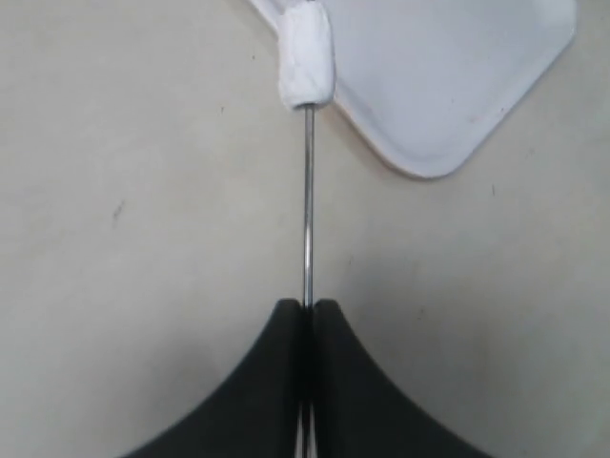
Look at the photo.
How far does the camera sit from the spot at (416, 267)?
20.8 centimeters
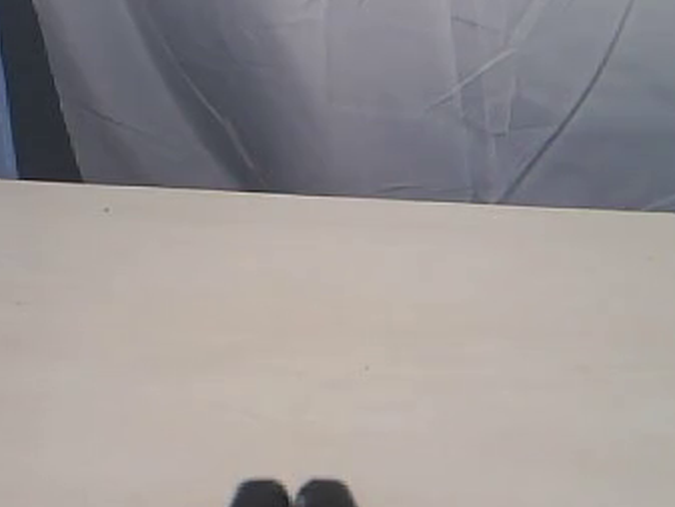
How far does the camera sit from the spot at (477, 67)?
80.3 centimeters
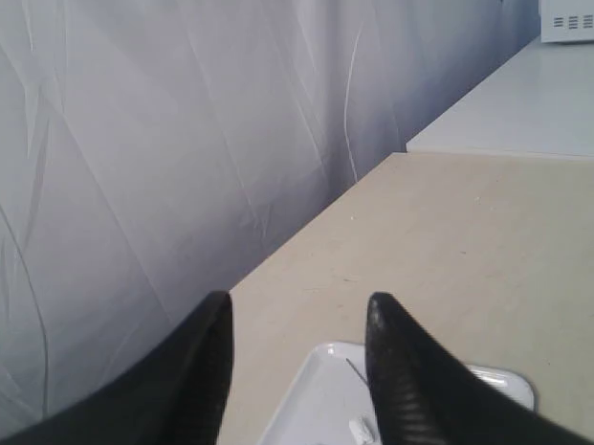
How far does the camera sit from the spot at (354, 210)?
94.1 centimeters
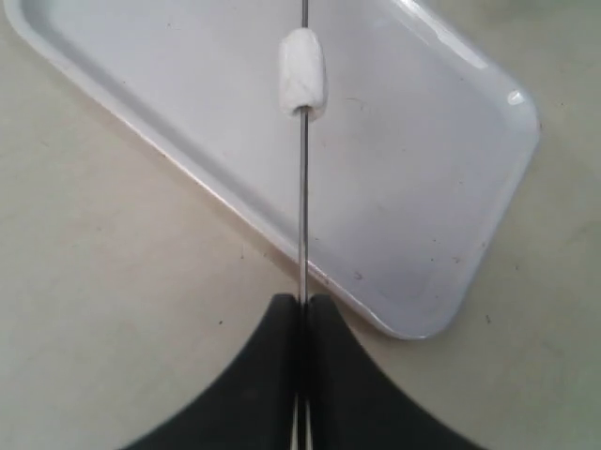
How far does the camera sit from the spot at (229, 264)?
20.7 centimeters
